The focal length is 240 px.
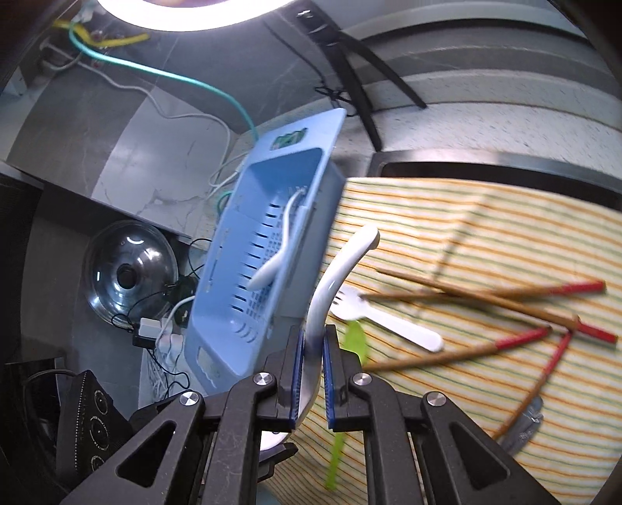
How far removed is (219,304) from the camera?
13.52 inches

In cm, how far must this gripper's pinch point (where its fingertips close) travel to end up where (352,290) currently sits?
9.2

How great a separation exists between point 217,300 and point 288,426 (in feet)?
1.006

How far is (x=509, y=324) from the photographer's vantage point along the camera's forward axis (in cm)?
12.2

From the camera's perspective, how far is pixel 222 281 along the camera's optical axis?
342 millimetres

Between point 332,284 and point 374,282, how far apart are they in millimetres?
107

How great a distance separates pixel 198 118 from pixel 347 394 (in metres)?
0.603

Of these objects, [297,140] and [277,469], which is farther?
[297,140]

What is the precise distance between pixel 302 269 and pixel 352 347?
0.089 metres

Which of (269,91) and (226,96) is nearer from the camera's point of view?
(226,96)

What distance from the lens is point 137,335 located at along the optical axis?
44.5 centimetres

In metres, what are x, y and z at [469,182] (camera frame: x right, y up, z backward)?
(0.131, 0.073, -0.160)

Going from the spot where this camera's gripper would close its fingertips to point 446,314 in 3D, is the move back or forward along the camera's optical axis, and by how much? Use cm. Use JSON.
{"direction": "forward", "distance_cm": 2.7}

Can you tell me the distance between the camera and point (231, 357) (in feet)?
0.821

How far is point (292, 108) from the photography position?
37.6cm

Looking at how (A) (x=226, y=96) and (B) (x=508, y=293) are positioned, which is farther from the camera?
(A) (x=226, y=96)

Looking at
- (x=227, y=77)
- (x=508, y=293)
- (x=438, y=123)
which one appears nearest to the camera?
(x=508, y=293)

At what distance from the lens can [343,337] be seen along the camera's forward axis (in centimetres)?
20.5

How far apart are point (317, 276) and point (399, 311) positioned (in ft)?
0.328

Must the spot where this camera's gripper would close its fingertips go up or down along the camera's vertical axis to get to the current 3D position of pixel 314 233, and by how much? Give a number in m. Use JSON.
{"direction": "up", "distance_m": 0.073}

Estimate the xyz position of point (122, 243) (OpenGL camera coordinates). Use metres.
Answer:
(-0.509, 0.072, -0.490)

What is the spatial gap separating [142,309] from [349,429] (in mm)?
667

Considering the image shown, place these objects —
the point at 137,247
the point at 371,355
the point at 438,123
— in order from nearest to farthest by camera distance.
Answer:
the point at 371,355, the point at 438,123, the point at 137,247

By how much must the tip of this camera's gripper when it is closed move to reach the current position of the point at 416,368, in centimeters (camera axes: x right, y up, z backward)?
(7.7, -3.8, -2.9)

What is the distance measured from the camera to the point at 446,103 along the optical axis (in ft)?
0.748

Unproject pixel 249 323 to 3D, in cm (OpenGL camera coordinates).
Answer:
(-9.3, -7.8, -33.9)

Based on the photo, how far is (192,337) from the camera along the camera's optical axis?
11.97 inches
